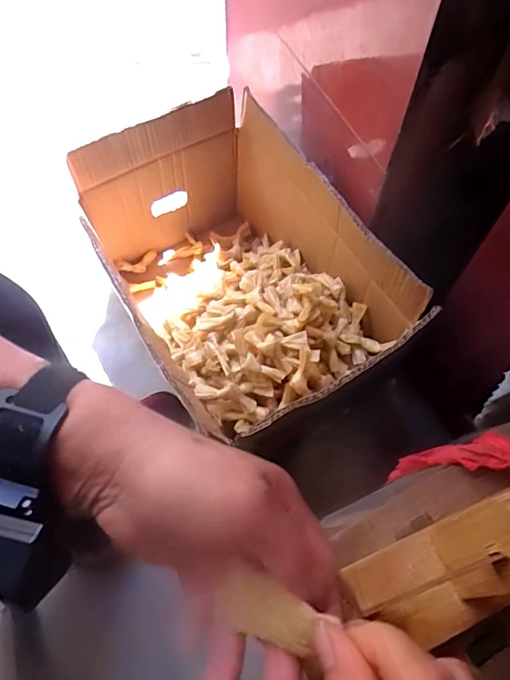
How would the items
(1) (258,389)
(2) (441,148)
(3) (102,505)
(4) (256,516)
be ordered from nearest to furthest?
(4) (256,516), (3) (102,505), (2) (441,148), (1) (258,389)

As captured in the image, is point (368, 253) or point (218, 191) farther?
point (218, 191)

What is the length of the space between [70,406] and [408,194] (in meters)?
0.527

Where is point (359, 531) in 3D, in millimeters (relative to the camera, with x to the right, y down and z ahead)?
(73, 134, 333)

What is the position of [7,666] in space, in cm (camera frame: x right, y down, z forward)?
(-29.7, 39.2, 57.3)

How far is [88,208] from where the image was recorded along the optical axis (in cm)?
71.4

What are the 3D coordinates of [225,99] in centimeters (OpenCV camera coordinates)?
(-4.2, -34.8, 69.1)

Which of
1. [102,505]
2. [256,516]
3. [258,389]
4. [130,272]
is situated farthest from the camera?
[130,272]

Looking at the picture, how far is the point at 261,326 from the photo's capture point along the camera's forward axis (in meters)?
0.609

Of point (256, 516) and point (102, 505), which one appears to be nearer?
point (256, 516)

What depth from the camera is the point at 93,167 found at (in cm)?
66.5

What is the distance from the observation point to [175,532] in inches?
8.31

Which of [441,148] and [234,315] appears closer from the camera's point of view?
[441,148]

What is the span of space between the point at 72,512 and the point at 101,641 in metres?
0.492

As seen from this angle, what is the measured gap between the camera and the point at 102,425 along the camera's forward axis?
21.8 cm

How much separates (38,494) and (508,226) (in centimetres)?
46.9

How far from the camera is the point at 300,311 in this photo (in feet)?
2.030

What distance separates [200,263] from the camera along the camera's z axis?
82.0 cm

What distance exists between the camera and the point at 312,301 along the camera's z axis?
613mm

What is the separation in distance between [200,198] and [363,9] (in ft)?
3.362

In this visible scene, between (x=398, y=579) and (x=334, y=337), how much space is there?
0.360m

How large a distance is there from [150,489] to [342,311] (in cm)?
52.7

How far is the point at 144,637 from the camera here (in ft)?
1.988
